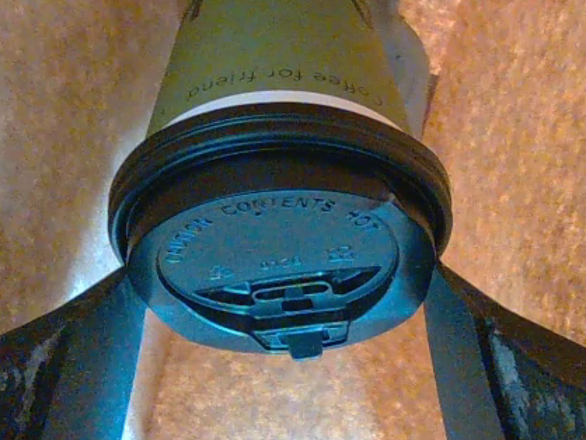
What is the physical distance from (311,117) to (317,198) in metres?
0.017

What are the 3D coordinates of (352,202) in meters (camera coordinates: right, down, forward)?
(0.012, -0.004, 0.112)

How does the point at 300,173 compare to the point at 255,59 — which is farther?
the point at 255,59

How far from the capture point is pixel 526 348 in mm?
88

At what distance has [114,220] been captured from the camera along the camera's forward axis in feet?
0.409

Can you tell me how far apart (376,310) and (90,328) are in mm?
64

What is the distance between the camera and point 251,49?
13.4cm

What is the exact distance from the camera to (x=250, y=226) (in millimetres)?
115

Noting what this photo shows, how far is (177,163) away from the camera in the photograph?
11.3 cm

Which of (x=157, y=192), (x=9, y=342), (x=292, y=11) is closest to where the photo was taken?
(x=9, y=342)

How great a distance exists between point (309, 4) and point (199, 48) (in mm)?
32

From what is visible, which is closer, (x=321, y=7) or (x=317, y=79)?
(x=317, y=79)

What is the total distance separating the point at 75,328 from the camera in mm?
104

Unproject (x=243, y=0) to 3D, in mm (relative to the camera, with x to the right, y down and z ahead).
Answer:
(-14, -61, 152)

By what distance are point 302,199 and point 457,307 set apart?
0.137 feet

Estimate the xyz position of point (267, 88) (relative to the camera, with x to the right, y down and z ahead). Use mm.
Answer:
(-6, -29, 122)

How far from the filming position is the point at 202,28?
5.98 inches

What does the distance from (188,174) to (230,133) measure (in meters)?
0.012

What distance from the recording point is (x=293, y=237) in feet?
0.388

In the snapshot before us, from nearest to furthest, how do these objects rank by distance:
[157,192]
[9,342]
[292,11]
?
1. [9,342]
2. [157,192]
3. [292,11]

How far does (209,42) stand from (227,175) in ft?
0.168

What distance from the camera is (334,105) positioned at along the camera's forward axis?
12.0 centimetres

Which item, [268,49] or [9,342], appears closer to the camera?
[9,342]
